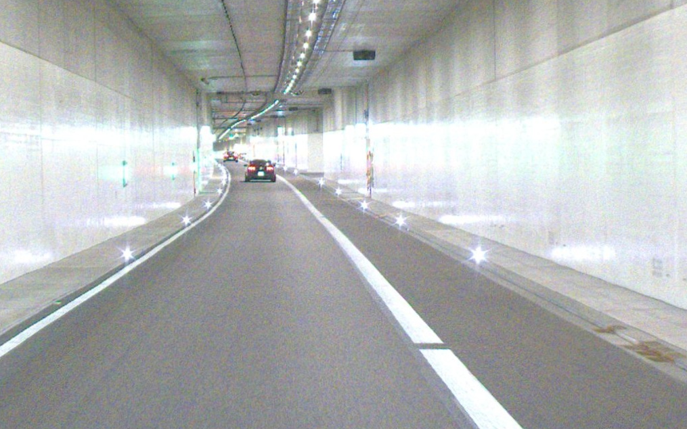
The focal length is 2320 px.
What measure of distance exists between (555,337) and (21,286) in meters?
8.95

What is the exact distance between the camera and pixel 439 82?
218ft

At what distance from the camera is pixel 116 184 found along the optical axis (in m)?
43.1

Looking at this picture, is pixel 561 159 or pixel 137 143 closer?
pixel 561 159

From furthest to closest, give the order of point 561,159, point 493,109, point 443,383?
1. point 493,109
2. point 561,159
3. point 443,383

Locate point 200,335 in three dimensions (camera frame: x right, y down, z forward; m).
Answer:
(-1.26, 1.06, 20.45)

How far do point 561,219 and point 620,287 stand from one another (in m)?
8.19

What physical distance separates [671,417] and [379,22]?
144ft

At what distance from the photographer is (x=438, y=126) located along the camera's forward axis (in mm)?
67976

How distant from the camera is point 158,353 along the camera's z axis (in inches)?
740

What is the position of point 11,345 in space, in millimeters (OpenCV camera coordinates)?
(-2767, 1086, 19256)

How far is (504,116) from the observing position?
4594cm

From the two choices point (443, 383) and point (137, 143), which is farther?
point (137, 143)

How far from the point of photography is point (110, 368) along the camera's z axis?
17320 mm

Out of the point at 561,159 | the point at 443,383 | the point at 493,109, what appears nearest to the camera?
the point at 443,383

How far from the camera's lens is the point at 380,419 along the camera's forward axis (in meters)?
14.1

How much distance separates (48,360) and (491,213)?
32.1 meters

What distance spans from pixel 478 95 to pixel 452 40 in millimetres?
9308

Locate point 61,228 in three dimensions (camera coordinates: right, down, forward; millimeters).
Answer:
(-4088, 201, 33504)

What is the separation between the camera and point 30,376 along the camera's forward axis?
657 inches

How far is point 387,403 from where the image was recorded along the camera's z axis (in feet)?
48.8

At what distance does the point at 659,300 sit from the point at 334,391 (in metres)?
10.1
